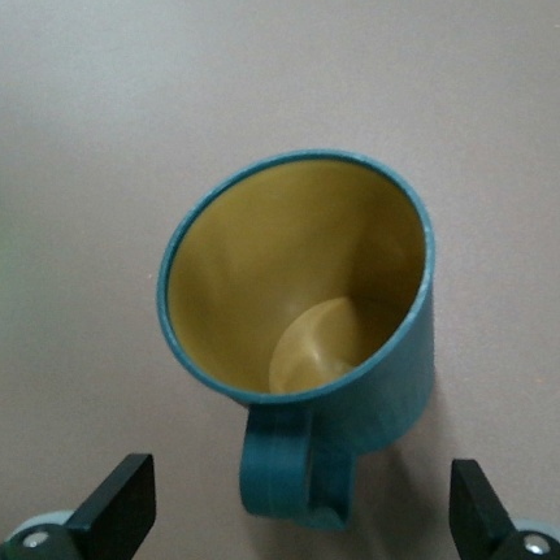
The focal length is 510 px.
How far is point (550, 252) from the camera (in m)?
0.233
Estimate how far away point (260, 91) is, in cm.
32.9
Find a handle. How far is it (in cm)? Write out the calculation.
Pixel: (292, 478)
Opposite edges: (291, 517), (306, 409)
Span in pixels = √((306 − 291)² + (517 − 409)²) = 109 px
Actual span ≈ 2.8 cm
Distance = focal length × actual span ÷ span in pixels = 510 × 2.8 ÷ 109 = 13.1 cm
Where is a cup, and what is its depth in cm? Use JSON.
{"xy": [295, 280], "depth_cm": 21.8}
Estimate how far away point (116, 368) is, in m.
0.249
